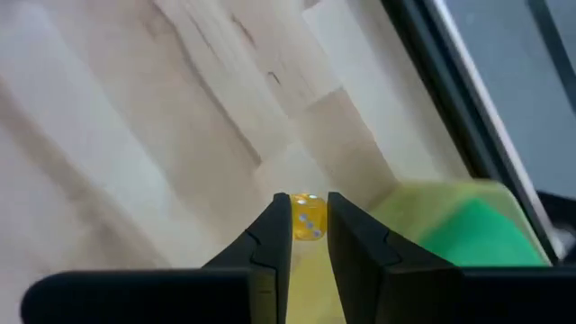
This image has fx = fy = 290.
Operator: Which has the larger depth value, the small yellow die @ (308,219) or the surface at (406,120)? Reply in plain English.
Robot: The farther one is the surface at (406,120).
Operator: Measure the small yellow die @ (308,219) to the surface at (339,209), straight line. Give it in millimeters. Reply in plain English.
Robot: approx 18 mm
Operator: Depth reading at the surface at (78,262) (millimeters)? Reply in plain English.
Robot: Around 183 mm.
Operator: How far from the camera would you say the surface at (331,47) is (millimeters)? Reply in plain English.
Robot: Somewhere near 195 mm.
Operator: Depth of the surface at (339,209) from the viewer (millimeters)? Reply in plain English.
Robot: Close to 90 mm.
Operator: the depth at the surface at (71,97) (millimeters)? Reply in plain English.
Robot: About 174 mm.
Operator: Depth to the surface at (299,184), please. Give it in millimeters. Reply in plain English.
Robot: The depth is 201 mm.
